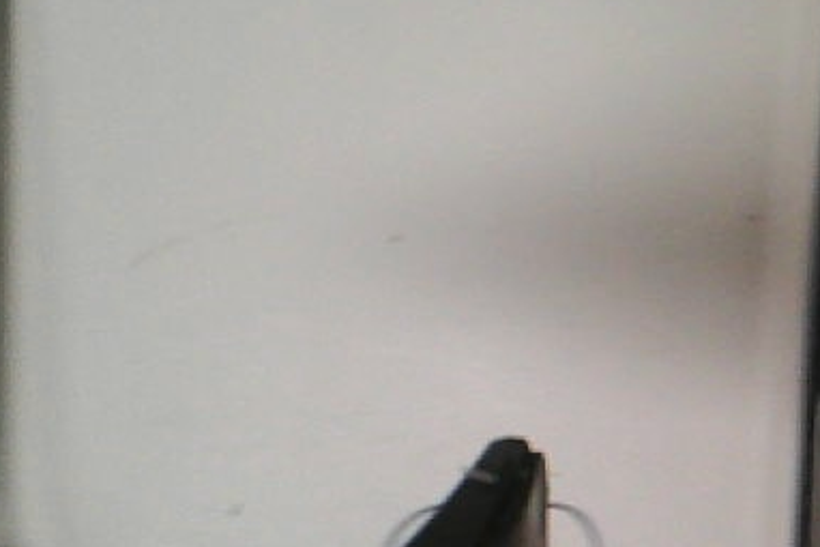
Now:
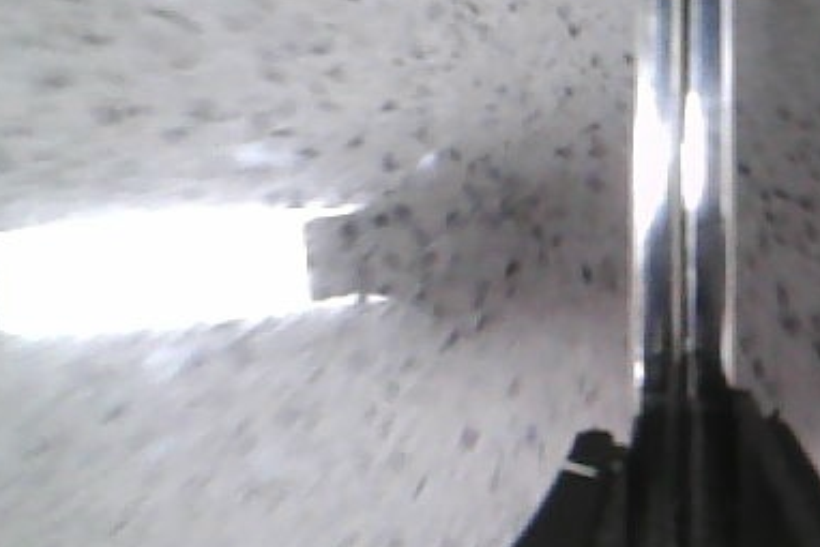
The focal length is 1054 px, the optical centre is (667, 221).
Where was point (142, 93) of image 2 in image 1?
out of view
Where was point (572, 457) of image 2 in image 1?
on the gripper
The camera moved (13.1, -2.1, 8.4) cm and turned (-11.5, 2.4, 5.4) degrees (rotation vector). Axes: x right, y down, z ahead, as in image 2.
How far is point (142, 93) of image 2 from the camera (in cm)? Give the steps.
Same point in image 1: out of view, so can't triangulate
Depth ≈ 13.9 cm
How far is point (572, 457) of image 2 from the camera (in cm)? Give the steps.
Same point in image 1: it moves with the camera, so can't triangulate
Depth ≈ 10.6 cm
